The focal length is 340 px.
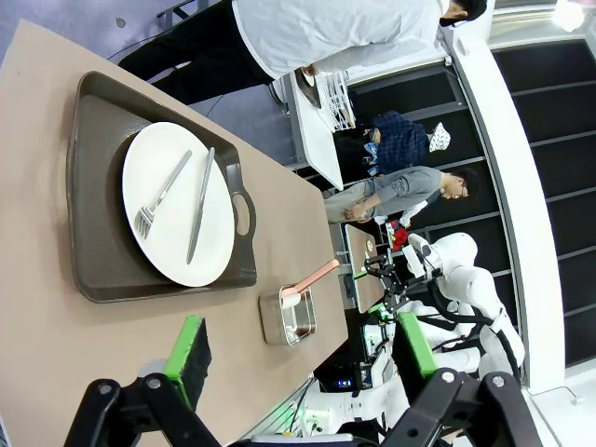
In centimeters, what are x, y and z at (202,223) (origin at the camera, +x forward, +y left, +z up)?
(53.8, 15.5, 0.8)

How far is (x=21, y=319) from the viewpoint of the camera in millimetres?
238

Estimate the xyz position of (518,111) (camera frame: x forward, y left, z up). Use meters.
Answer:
(3.816, -3.074, 1.635)

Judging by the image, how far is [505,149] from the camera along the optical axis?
387.7 cm

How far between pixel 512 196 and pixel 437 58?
2.42m

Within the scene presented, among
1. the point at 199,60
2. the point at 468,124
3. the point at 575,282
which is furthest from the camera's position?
the point at 468,124

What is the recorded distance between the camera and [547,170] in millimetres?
3600

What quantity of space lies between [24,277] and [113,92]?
0.27 meters

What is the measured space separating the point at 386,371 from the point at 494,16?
16.142 feet

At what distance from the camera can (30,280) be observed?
0.26 meters

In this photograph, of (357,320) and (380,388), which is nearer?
(380,388)

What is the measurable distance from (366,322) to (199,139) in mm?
1852

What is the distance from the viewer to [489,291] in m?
0.71

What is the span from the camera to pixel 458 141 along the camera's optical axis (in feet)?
14.41

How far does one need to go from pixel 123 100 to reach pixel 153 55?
0.83 m

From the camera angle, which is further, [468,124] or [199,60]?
[468,124]

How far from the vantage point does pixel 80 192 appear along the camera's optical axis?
0.33m

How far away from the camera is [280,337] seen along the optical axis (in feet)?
2.11

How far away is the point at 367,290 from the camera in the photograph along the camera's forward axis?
2338 mm

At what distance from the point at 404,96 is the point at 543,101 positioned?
2.16m

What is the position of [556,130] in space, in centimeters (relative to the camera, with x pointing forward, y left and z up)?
(355.5, -356.8, 134.8)

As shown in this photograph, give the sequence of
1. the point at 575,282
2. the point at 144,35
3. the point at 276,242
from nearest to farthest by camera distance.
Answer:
the point at 276,242 → the point at 144,35 → the point at 575,282

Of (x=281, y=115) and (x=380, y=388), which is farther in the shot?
(x=281, y=115)
